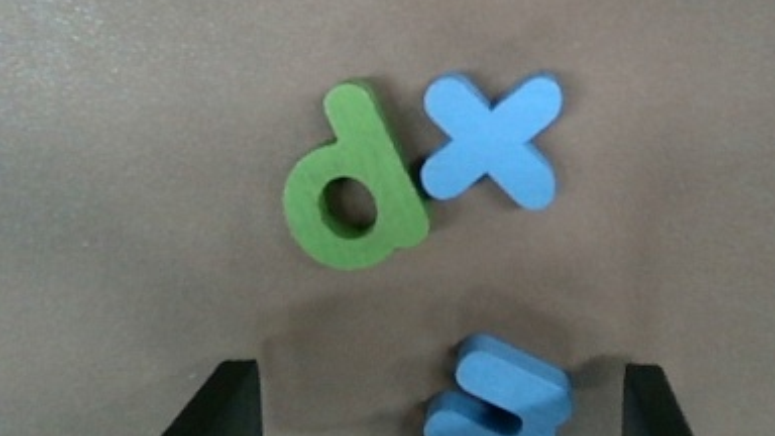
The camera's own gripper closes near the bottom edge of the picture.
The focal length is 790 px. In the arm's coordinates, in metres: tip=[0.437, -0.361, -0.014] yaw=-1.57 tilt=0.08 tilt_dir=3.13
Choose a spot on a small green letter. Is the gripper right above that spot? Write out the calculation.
Small green letter: pixel (364, 152)
Spot straight below the gripper: (439, 421)
Gap right in the image ≈ -0.011 m
Gap up in the image ≈ 0.061 m
Image right, in the arm's axes = (cos(yaw), sin(yaw)) = (cos(-1.57), sin(-1.57)) = (0.001, -1.000)
Image up, in the arm's axes = (-sin(yaw), cos(yaw)) = (1.000, 0.001)
Move = gap right × image right + gap up × image up = -0.011 × (0.001, -1.000) + 0.061 × (1.000, 0.001) = (0.061, 0.011) m
Target = tip + move = (0.437, -0.361) + (0.061, 0.011) = (0.498, -0.350) m
Distance to move = √(0.061² + 0.011²) = 0.062 m
Lined up (within 0.02 m)? 0.062 ≥ 0.02, so no
